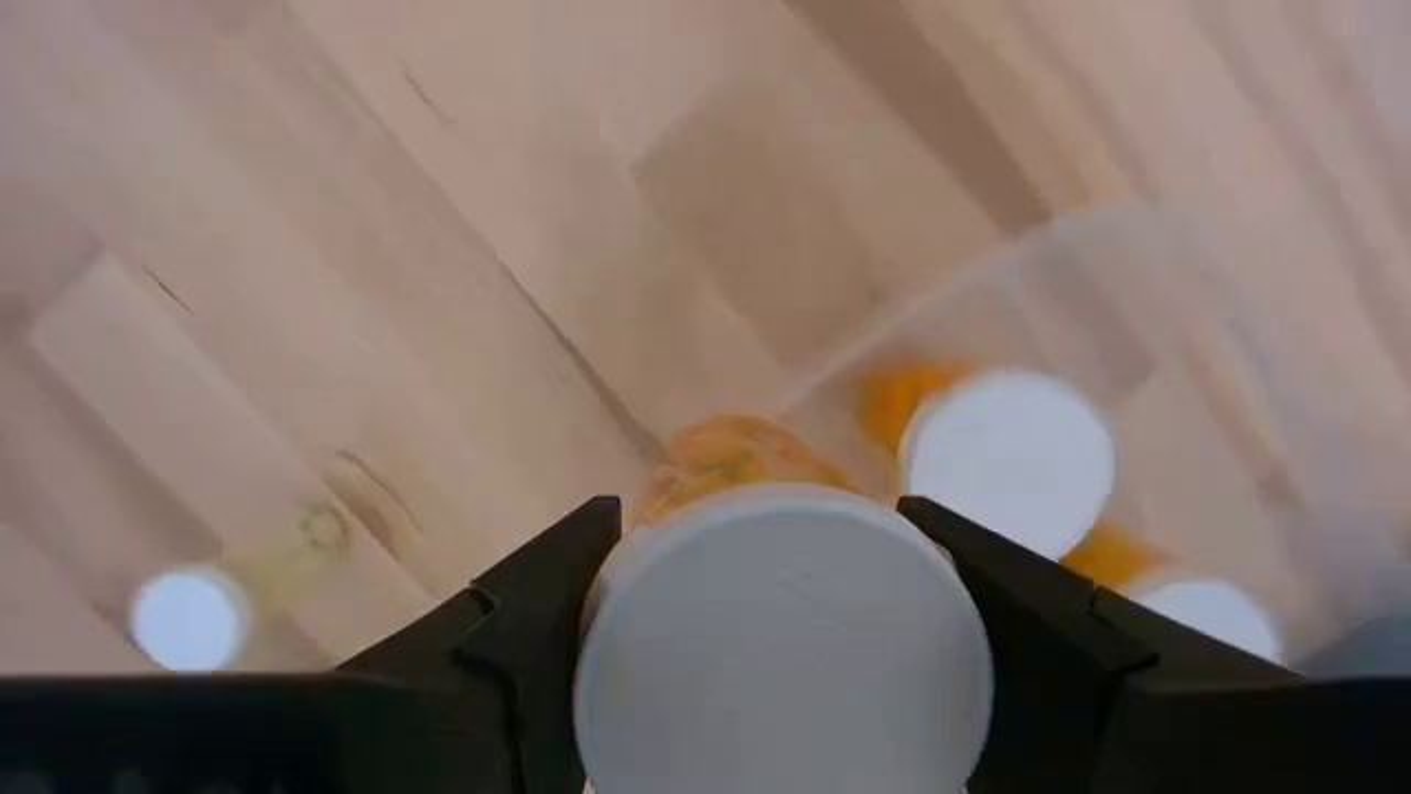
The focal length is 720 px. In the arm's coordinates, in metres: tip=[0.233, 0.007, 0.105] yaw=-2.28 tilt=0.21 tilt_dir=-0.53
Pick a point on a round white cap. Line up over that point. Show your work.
Round white cap: at (785, 673)
Spot straight below the gripper: (770, 524)
Offset right in the image ≈ -0.001 m
Offset up in the image ≈ -0.003 m
Image right, in the arm's axes = (cos(yaw), sin(yaw)) = (cos(-2.28), sin(-2.28)) = (-0.651, -0.759)
Image up, in the arm's axes = (-sin(yaw), cos(yaw)) = (0.759, -0.651)
Move = offset right · image right + offset up · image up = -0.001 · (-0.651, -0.759) + (-0.003) · (0.759, -0.651) = (-0.002, 0.003) m
New position = tip + move = (0.233, 0.007) + (-0.002, 0.003) = (0.231, 0.010) m
Length of the move = √((-0.002)² + 0.003²) = 0.004 m
Already lined up (within 0.02 m)? 0.004 < 0.02, so yes
